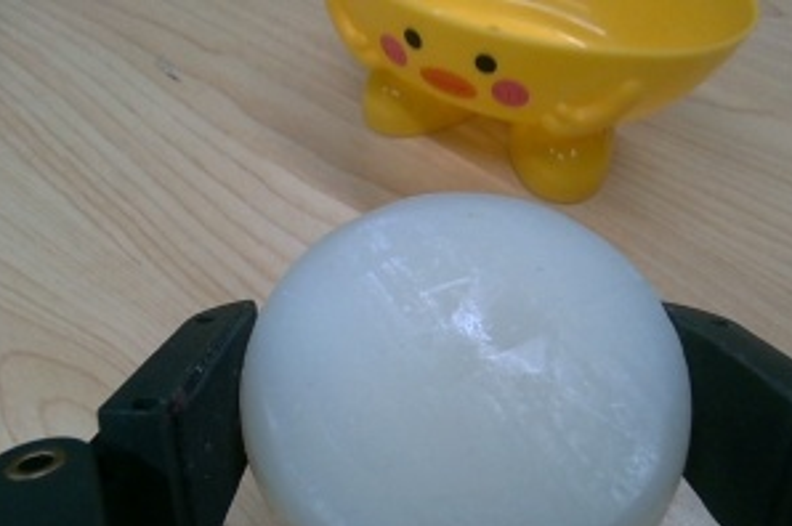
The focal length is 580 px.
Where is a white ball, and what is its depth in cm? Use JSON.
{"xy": [466, 375], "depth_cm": 7.4}
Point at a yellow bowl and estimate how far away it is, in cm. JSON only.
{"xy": [564, 67], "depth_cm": 13.7}
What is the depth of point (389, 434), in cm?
7.2
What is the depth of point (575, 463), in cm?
7.0
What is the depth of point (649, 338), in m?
0.079
